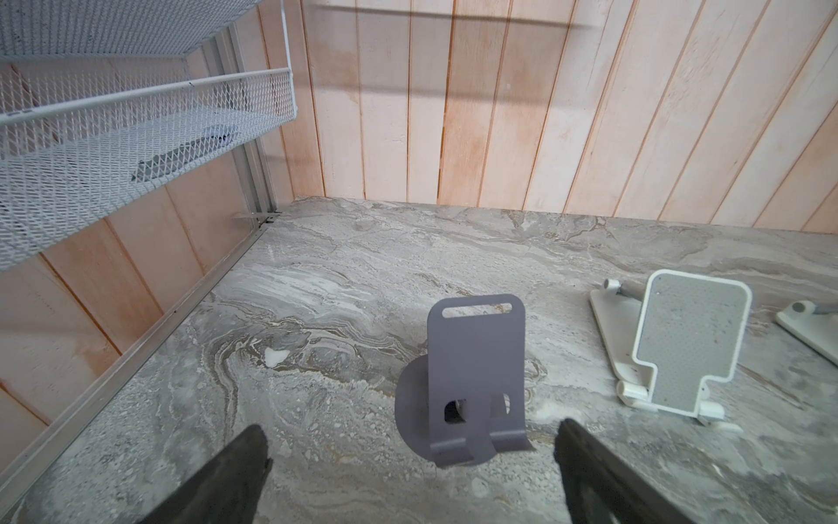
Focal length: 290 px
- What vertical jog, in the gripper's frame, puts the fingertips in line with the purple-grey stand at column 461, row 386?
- Down 4.3 cm
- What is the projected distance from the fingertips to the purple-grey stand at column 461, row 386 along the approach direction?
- ~6.0 cm
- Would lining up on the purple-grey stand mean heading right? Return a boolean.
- True
